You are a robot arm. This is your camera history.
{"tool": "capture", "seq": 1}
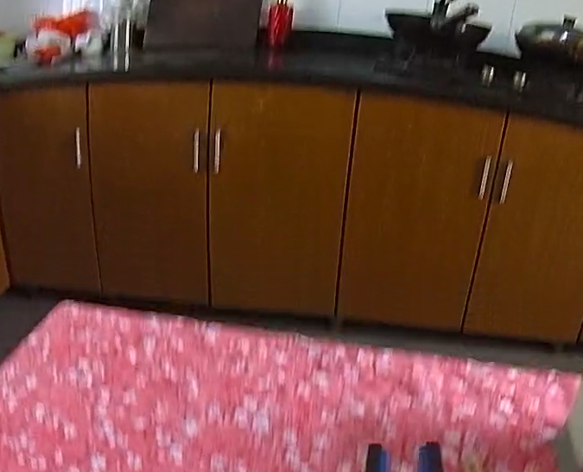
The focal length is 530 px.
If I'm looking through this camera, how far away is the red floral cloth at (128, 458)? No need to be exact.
Roughly 0.3 metres.
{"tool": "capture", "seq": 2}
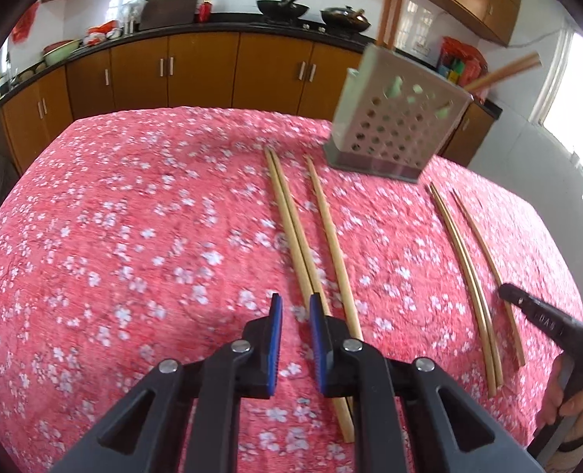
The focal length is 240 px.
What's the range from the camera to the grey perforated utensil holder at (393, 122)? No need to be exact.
That's 0.2 metres.
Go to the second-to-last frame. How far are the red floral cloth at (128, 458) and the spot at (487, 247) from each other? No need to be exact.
Somewhere around 1.3 metres.
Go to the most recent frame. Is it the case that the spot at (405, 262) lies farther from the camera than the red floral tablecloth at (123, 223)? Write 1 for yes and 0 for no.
1
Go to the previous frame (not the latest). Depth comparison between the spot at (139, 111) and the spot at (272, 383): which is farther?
The spot at (139, 111), I'd say.
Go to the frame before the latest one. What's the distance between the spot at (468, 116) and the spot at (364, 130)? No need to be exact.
That's roughly 0.3 metres.
